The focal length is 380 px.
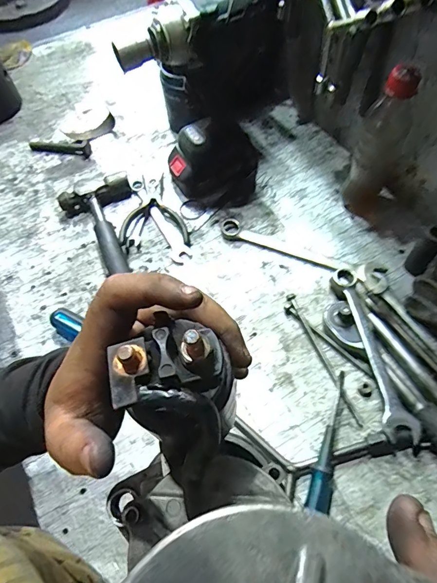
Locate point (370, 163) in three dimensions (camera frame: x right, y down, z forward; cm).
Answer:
(18.6, -15.6, 46.8)

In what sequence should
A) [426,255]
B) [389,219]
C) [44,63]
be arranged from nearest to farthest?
1. [426,255]
2. [389,219]
3. [44,63]

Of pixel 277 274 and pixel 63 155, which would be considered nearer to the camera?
pixel 277 274

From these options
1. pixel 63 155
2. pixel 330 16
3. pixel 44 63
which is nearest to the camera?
pixel 330 16

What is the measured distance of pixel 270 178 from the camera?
58.7cm

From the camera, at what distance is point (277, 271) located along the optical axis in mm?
510

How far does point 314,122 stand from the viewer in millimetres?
642

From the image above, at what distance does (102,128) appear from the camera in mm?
671

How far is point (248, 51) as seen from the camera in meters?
0.588

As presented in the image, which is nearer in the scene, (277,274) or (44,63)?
(277,274)

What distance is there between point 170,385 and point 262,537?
0.237 feet

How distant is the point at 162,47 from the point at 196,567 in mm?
456

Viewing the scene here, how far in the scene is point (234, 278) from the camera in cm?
50.7

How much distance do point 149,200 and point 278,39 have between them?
33.5cm

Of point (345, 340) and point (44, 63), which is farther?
point (44, 63)

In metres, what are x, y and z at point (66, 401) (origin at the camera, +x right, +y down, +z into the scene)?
(-0.074, 0.054, 0.188)

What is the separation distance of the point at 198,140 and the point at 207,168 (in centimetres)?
3.9

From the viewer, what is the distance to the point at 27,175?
629mm

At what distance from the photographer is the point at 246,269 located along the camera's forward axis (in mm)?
514

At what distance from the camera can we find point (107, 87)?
746mm

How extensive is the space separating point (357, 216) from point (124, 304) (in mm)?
461

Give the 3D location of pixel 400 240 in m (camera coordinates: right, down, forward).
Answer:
(0.247, -0.069, 0.518)

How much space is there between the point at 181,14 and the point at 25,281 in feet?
1.241
